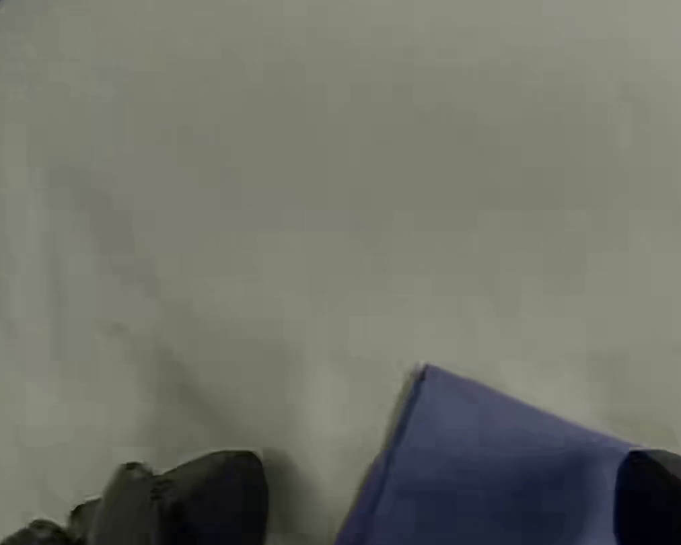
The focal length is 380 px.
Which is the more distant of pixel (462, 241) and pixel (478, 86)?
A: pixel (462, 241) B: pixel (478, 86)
B
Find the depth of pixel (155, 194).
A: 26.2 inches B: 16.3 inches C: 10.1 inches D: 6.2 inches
D
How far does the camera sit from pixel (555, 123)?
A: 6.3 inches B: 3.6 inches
A
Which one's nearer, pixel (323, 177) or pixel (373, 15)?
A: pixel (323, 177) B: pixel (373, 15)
A
